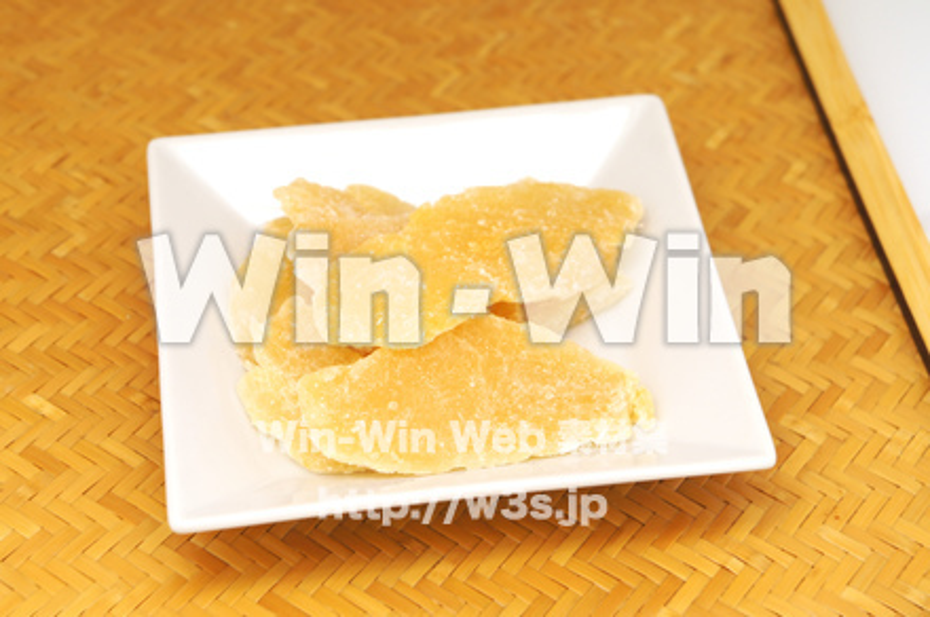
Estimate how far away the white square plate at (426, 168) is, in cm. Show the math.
Endpoints: (162, 429), (749, 365)
Actual span: about 16.1 cm
Span in pixels = sqrt((749 - 162)^2 + (429 - 365)^2) = 590 px
Focal length: about 2110 px
Distance from the camera = focal length * actual span / span in pixels = 2110 * 16.1 / 590 = 57.6 cm
